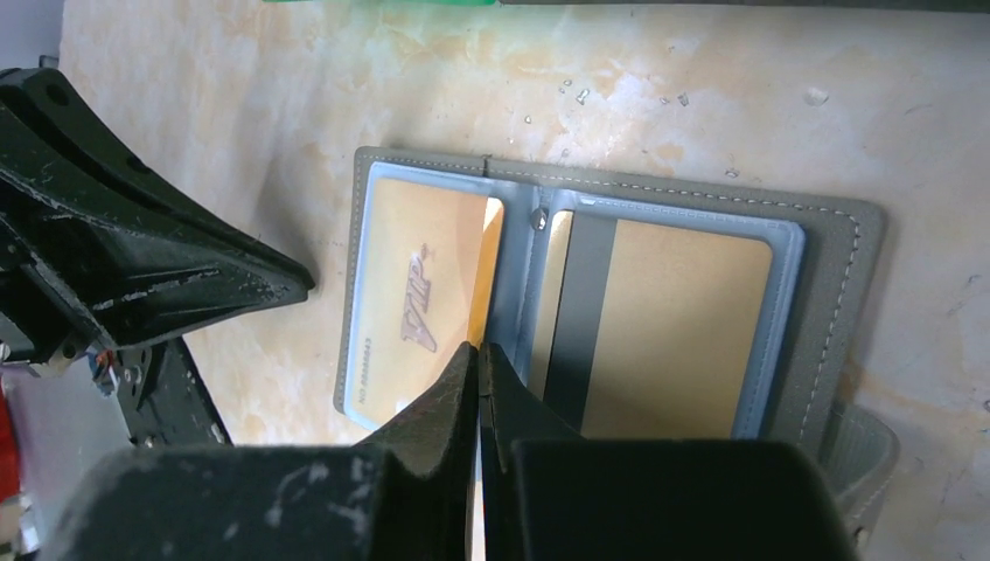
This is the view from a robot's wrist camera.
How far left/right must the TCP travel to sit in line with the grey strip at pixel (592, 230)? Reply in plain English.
To line the gripper up with the grey strip at pixel (592, 230), it needs to move 3.0 cm right.
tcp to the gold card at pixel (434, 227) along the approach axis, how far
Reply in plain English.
Along the gripper's pointing direction, the gold card at pixel (434, 227) lies ahead of the fingertips by 3.5 cm.
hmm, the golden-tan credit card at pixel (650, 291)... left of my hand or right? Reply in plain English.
For alignment with the golden-tan credit card at pixel (650, 291), the direction of travel is right.
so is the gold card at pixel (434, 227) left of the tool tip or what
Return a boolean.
True
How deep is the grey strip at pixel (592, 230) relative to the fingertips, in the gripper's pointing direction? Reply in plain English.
The forward offset of the grey strip at pixel (592, 230) from the gripper's fingertips along the tool axis is 1.6 cm.
